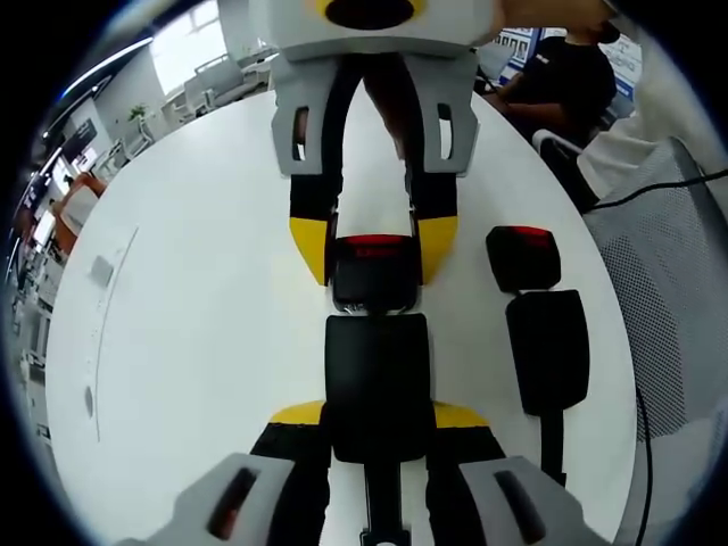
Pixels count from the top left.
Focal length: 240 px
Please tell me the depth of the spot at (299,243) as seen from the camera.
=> 12.8 cm
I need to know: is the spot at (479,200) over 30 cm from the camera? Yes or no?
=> No
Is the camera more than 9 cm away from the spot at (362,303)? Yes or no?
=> Yes
